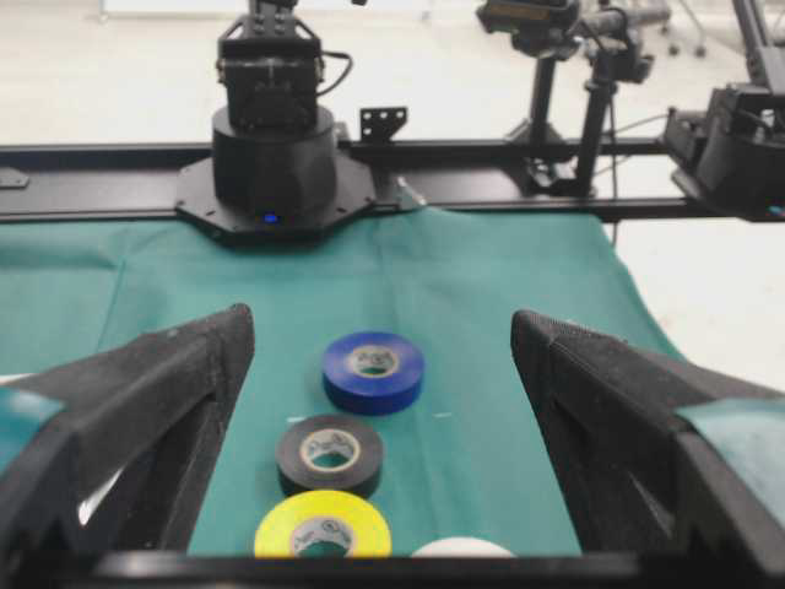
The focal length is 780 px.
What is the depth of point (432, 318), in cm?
66.4
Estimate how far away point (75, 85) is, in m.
3.016
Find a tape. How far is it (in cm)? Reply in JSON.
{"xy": [374, 371], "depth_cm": 59.1}
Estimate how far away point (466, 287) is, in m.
0.707
